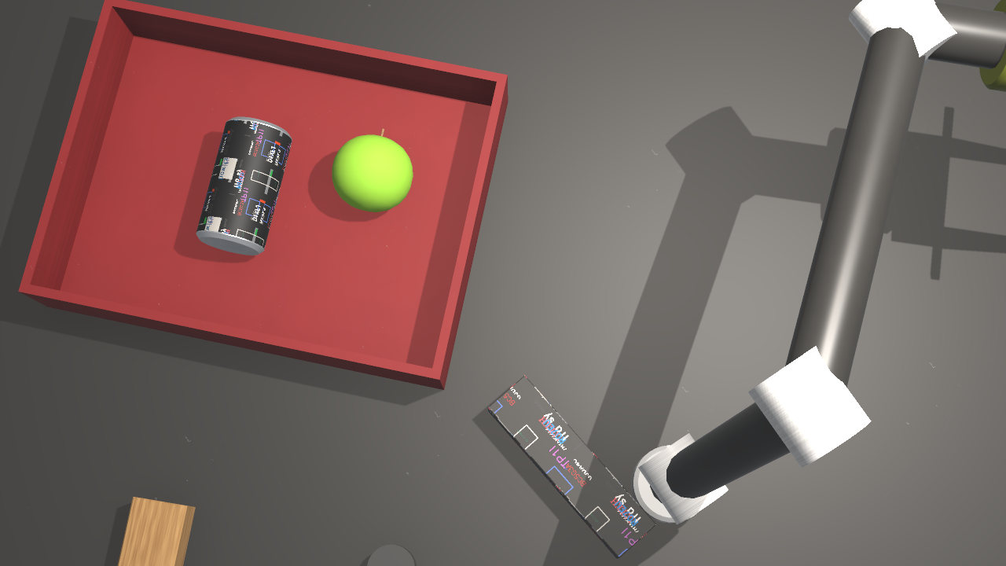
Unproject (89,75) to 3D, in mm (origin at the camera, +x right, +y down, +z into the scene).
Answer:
(-398, -199, 1218)

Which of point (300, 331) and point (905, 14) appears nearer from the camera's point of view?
point (905, 14)

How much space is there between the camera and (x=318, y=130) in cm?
128.0

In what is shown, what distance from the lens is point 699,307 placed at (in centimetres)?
124.1

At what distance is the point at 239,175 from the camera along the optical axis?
120.2cm

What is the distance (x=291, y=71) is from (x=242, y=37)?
2.74 inches

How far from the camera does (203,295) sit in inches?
49.03

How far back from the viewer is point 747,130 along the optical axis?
127.9cm

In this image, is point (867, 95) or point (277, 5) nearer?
point (867, 95)

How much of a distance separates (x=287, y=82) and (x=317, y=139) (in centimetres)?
6.9

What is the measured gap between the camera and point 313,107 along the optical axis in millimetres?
1285

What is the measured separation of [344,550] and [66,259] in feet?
1.301

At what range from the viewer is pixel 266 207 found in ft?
3.982

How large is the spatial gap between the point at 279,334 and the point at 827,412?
0.614 m

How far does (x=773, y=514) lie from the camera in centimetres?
119.9

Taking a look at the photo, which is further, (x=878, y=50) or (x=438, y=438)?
(x=438, y=438)

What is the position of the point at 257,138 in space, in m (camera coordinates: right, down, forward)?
(-0.235, -0.138, 1.211)
